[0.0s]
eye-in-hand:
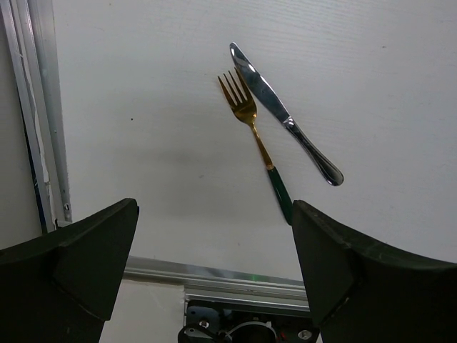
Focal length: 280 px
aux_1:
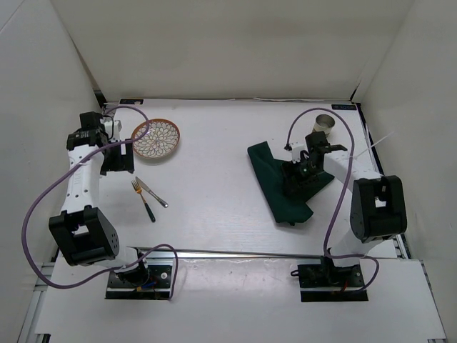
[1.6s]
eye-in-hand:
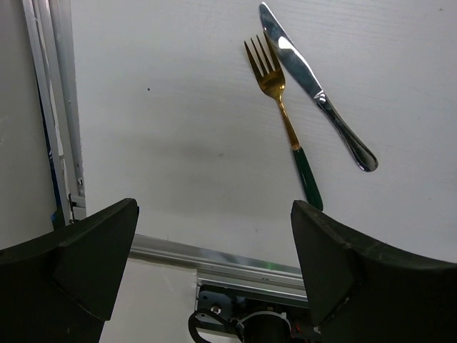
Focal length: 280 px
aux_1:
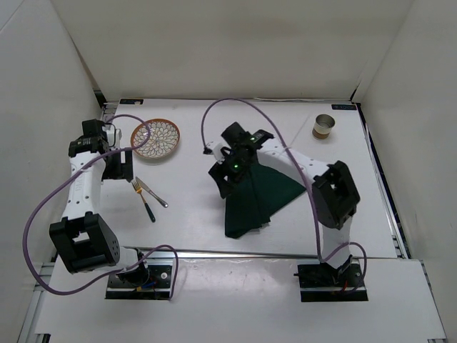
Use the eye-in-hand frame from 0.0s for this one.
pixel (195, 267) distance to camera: 38.3 cm
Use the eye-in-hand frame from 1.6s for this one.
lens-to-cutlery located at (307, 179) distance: 29.0 cm
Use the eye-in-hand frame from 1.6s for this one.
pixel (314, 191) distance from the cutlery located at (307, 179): 1.7 cm
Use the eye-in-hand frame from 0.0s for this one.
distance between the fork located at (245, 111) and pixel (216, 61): 5.6 cm
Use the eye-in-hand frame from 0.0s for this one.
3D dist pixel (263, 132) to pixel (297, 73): 6.6 cm
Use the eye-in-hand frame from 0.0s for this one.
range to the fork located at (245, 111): 28.3 cm
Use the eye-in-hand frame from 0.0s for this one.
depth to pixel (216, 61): 26.5 cm
